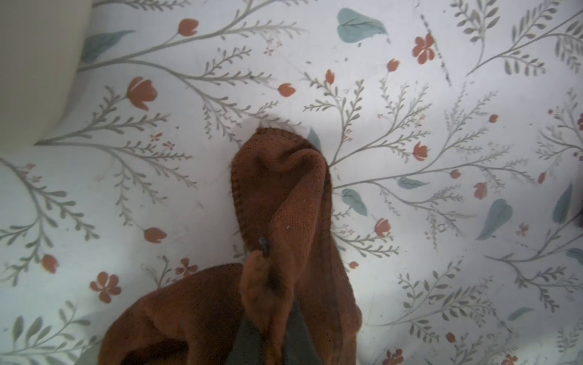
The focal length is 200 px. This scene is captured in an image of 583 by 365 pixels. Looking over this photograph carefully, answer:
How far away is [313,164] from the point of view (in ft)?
0.361

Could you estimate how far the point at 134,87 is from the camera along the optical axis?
11.4 centimetres

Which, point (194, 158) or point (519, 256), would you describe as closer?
point (194, 158)

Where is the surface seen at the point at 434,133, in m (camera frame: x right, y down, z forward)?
(0.105, -0.030, 0.136)

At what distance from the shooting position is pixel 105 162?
0.115 m

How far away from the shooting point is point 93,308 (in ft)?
0.392

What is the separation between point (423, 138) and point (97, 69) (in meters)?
0.199

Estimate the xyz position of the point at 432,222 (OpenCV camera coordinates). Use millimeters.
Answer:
(108, 27, 143)

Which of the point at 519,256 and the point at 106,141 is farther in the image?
the point at 519,256

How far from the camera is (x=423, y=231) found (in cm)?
14.2

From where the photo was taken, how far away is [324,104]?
127 mm

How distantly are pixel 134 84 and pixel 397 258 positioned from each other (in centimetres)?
19.3

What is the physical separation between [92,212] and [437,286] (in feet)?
0.752

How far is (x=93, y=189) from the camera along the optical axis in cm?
11.5

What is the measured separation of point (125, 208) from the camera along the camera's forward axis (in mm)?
117

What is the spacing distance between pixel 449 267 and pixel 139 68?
0.236 meters

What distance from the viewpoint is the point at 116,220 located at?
0.117 metres

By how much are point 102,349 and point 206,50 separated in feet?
0.551

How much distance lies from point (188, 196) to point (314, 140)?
0.082 m

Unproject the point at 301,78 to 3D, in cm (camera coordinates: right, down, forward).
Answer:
(1.4, -5.8, 12.4)

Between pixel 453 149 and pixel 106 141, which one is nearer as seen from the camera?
pixel 106 141
